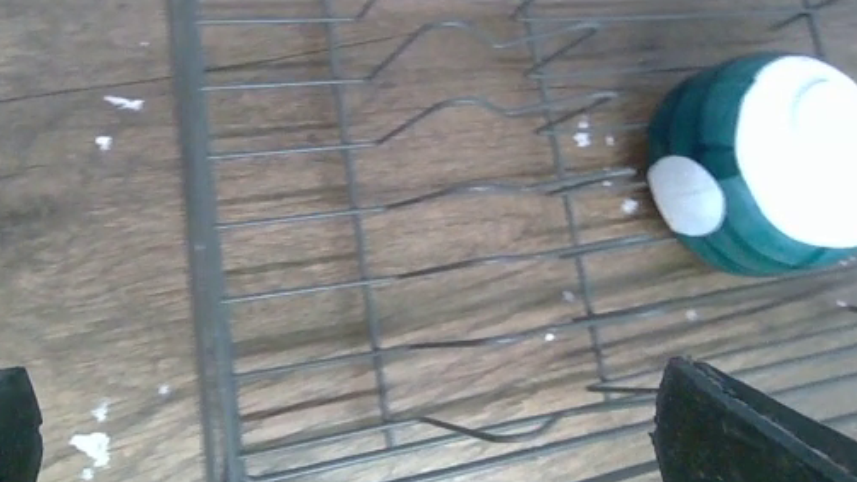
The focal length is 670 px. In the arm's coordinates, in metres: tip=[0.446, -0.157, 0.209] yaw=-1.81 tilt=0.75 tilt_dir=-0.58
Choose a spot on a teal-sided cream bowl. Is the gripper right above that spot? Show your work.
Teal-sided cream bowl: at (765, 140)
Spot straight below the gripper: (206, 366)
Error right in the picture ≈ 0.232 m
Error up in the picture ≈ 0.095 m
Picture right, in the arm's axes = (cos(yaw), sin(yaw)) = (cos(-1.81), sin(-1.81)) = (-0.237, -0.972)
Picture up, in the arm's axes = (-sin(yaw), cos(yaw)) = (0.972, -0.237)
Move = error right * picture right + error up * picture up = 0.232 * (-0.237, -0.972) + 0.095 * (0.972, -0.237) = (0.037, -0.248) m
Goal = tip + move = (0.446, -0.157) + (0.037, -0.248) = (0.483, -0.405) m
Distance to move = sqrt(0.037^2 + (-0.248)^2) = 0.251 m
Lined up (within 0.02 m)? 0.251 >= 0.02, so no
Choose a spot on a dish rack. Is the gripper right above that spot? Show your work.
Dish rack: at (447, 297)
Spot straight below the gripper: (206, 366)
Error right in the picture ≈ 0.110 m
Error up in the picture ≈ 0.030 m
Picture right, in the arm's axes = (cos(yaw), sin(yaw)) = (cos(-1.81), sin(-1.81)) = (-0.237, -0.972)
Picture up, in the arm's axes = (-sin(yaw), cos(yaw)) = (0.972, -0.237)
Move = error right * picture right + error up * picture up = 0.110 * (-0.237, -0.972) + 0.030 * (0.972, -0.237) = (0.003, -0.114) m
Goal = tip + move = (0.446, -0.157) + (0.003, -0.114) = (0.449, -0.271) m
Distance to move = sqrt(0.003^2 + (-0.114)^2) = 0.114 m
Lined up (within 0.02 m)? 0.114 >= 0.02, so no
